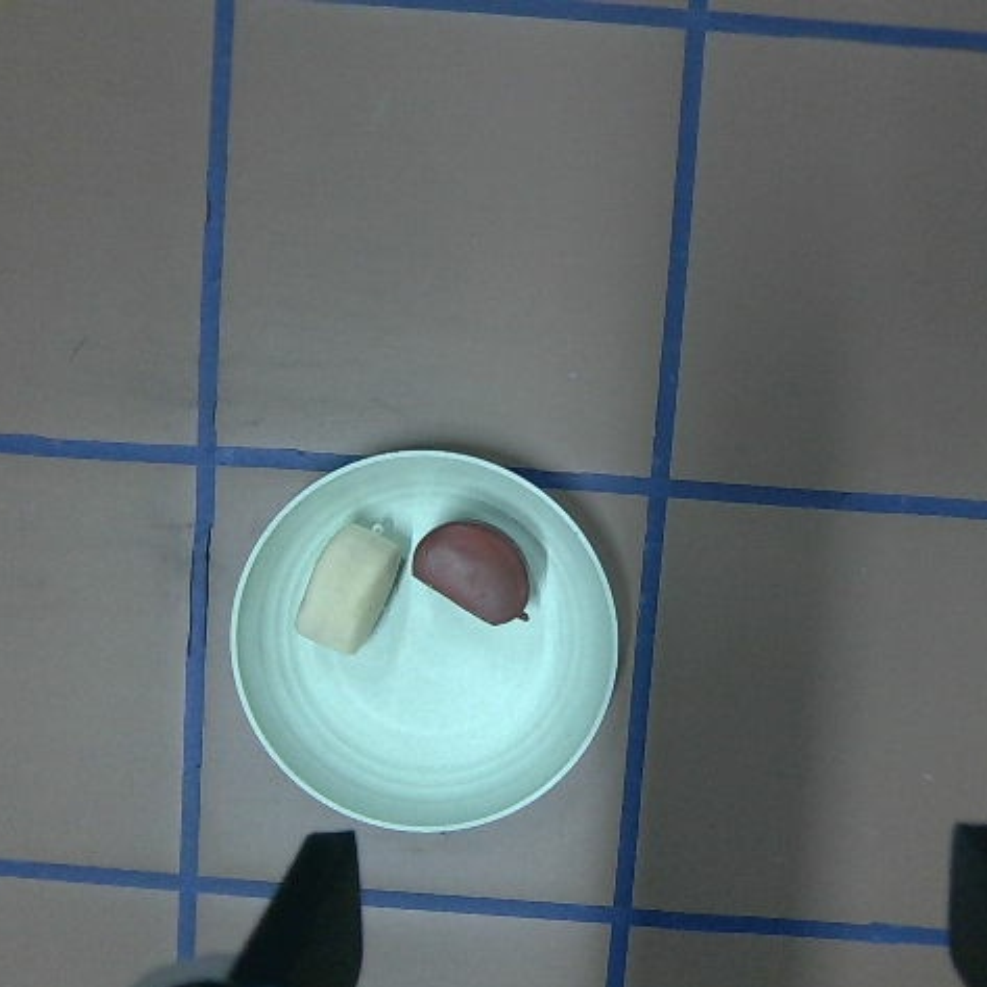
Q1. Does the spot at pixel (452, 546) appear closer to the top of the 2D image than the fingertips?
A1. yes

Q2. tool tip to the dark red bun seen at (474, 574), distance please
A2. roughly 32.5 centimetres

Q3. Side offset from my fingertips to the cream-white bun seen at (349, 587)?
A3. 12.4 centimetres left

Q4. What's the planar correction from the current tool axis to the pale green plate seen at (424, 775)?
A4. 9.4 centimetres left and 12.8 centimetres down

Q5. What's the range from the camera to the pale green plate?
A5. roughly 52.5 centimetres

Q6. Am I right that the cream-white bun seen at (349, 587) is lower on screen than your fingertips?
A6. no

